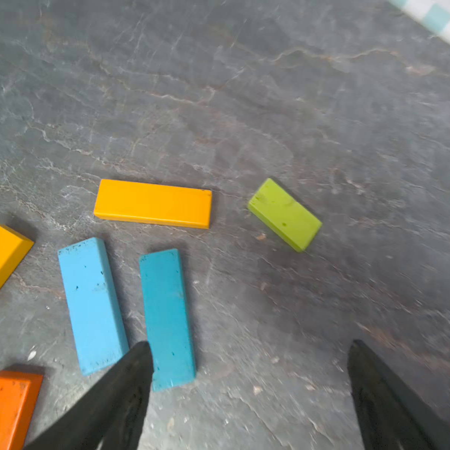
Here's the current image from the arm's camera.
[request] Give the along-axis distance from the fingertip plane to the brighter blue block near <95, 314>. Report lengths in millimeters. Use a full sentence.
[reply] Along the tool axis, the brighter blue block near <95, 314> sits beyond the tool tip by 70 mm.
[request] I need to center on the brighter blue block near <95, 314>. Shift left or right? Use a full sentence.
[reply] Aligning the TCP with the brighter blue block near <95, 314> requires a shift to the left.
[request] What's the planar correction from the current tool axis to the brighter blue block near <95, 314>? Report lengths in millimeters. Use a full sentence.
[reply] The alignment correction needed for the brighter blue block near <95, 314> in the end effector's frame is 113 mm to the left and 52 mm down.
